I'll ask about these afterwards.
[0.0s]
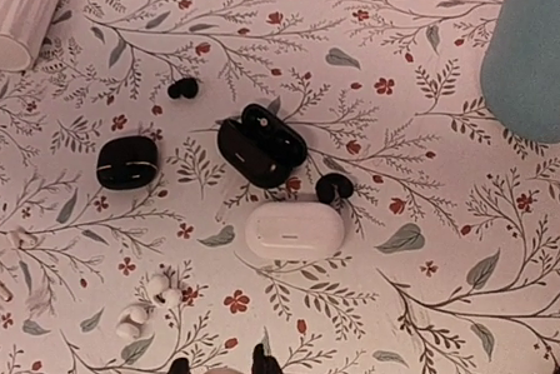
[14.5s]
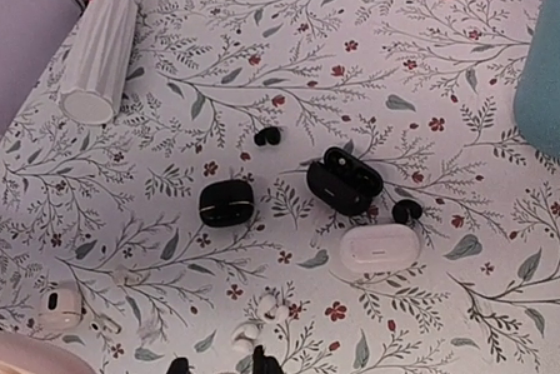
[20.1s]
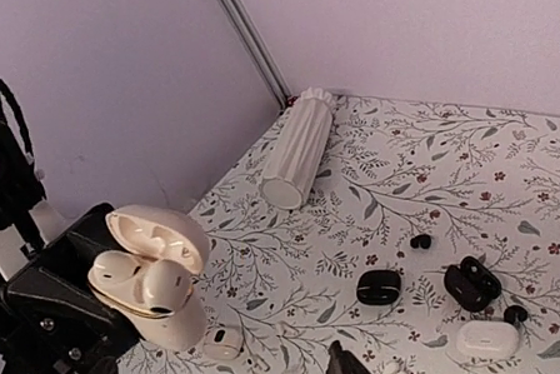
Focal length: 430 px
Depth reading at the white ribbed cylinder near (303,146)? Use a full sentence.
The estimated depth of the white ribbed cylinder near (303,146) from the camera is 67.4 cm.
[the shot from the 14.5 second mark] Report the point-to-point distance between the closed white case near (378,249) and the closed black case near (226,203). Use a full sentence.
The distance separating the closed white case near (378,249) and the closed black case near (226,203) is roughly 14.4 cm.
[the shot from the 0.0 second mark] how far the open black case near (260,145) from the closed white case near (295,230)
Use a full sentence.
The Euclidean distance from the open black case near (260,145) to the closed white case near (295,230) measures 6.8 cm.
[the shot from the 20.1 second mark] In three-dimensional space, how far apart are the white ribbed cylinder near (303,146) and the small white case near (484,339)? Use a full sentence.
The segment joining the white ribbed cylinder near (303,146) and the small white case near (484,339) has a length of 41.0 cm.
